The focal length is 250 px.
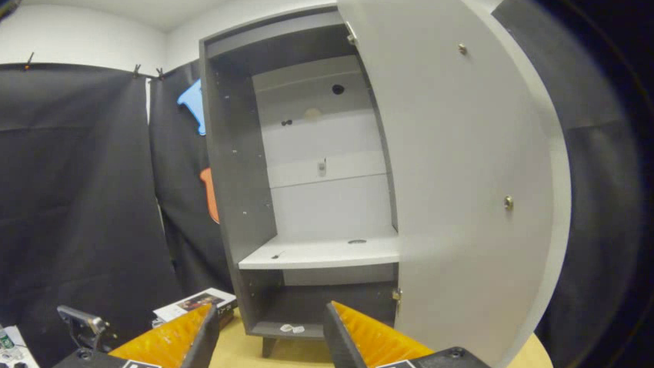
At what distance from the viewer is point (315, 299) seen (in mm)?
629

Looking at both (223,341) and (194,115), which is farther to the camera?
(194,115)

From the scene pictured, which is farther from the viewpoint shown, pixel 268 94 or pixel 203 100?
pixel 268 94

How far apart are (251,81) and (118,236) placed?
2.876 ft

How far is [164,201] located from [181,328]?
3.707 feet

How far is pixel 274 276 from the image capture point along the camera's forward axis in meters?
0.663

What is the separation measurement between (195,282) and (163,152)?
0.753 meters

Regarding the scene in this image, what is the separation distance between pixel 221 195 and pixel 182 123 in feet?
2.705

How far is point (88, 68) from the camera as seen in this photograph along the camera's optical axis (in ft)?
1.999

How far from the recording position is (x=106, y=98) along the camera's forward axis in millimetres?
737

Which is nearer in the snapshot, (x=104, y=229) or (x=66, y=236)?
(x=66, y=236)

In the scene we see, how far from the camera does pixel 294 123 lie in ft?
2.396

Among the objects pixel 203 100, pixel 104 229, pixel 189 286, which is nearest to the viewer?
pixel 203 100

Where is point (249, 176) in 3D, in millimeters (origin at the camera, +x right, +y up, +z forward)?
(-198, 24, 614)

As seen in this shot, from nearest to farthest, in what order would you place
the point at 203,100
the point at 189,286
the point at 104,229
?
1. the point at 203,100
2. the point at 104,229
3. the point at 189,286

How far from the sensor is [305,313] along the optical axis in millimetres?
551

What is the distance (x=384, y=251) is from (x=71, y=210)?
41.10 inches

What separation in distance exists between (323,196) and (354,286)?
0.331 m

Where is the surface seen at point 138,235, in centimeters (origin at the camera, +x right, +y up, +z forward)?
(-81.8, -23.9, 82.5)

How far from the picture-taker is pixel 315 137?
0.725 m

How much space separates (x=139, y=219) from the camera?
855 mm

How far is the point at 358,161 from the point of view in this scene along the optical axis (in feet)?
2.351

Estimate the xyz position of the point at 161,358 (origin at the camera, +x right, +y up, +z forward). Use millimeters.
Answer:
(-63, -81, 59)
